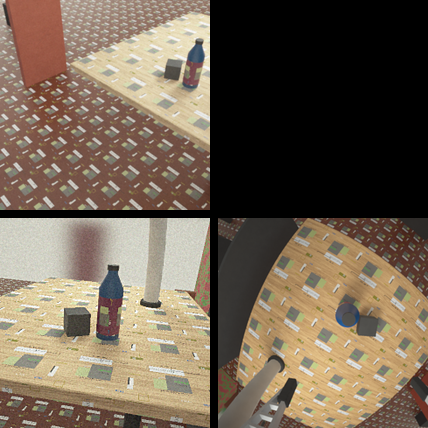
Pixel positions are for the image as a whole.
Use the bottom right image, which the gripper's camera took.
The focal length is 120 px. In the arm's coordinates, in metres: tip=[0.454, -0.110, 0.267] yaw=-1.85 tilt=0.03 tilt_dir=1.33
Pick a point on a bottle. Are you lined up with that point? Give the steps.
Bottle: pixel (347, 316)
Going straight down, the gripper lands at: (347, 324)
Offset right in the image ≈ -0.002 m
Offset up in the image ≈ 0.023 m
Image right, in the arm's axes = (cos(yaw), sin(yaw)) = (cos(-1.85), sin(-1.85)) = (-0.276, -0.961)
Image up, in the arm's axes = (-sin(yaw), cos(yaw)) = (0.961, -0.276)
Move = offset right × image right + offset up × image up = -0.002 × (-0.276, -0.961) + 0.023 × (0.961, -0.276) = (0.023, -0.004) m
Goal = tip + move = (0.454, -0.110) + (0.023, -0.004) = (0.477, -0.114) m
Length of the move = √(0.023² + (-0.004)²) = 0.023 m
Lined up (within 0.02 m)? 0.023 ≥ 0.02, so no
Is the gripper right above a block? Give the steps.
Block: pixel (367, 326)
Going straight down, the gripper lands at: (347, 324)
Offset right in the image ≈ 0.074 m
Offset up in the image ≈ -0.026 m
Image right, in the arm's axes = (cos(yaw), sin(yaw)) = (cos(-1.85), sin(-1.85)) = (-0.276, -0.961)
Image up, in the arm's axes = (-sin(yaw), cos(yaw)) = (0.961, -0.276)
Move = offset right × image right + offset up × image up = 0.074 × (-0.276, -0.961) + (-0.026) × (0.961, -0.276) = (-0.045, -0.064) m
Goal = tip + move = (0.454, -0.110) + (-0.045, -0.064) = (0.409, -0.174) m
Length of the move = √((-0.045)² + (-0.064)²) = 0.078 m
Lined up (within 0.02 m)? 0.078 ≥ 0.02, so no
